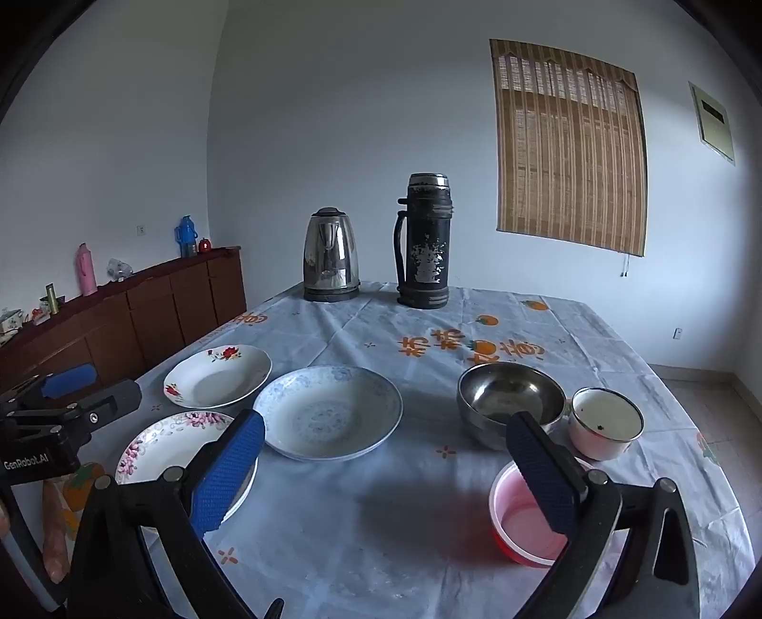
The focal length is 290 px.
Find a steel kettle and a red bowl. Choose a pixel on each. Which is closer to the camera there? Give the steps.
Steel kettle: pixel (332, 278), depth: about 76.0 cm
Red bowl: pixel (522, 532), depth: about 18.8 cm
Depths: 18.8 < 76.0
Closer: red bowl
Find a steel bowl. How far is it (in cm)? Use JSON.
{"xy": [493, 392], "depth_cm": 34.0}
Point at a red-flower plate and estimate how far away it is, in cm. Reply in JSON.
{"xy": [218, 377], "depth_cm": 39.4}
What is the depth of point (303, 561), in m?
0.168
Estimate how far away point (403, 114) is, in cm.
161.4
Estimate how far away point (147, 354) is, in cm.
156.0
